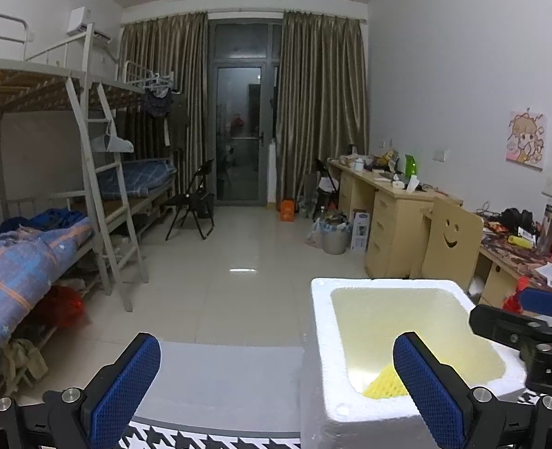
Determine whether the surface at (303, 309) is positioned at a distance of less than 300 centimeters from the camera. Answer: Yes.
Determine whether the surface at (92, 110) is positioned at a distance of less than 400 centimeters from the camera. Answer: Yes.
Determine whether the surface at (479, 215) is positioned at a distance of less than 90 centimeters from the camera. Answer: No.
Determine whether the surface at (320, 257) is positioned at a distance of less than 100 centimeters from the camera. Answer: No.
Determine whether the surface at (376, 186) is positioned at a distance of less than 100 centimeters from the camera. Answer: No.
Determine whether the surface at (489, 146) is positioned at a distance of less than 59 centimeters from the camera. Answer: No.
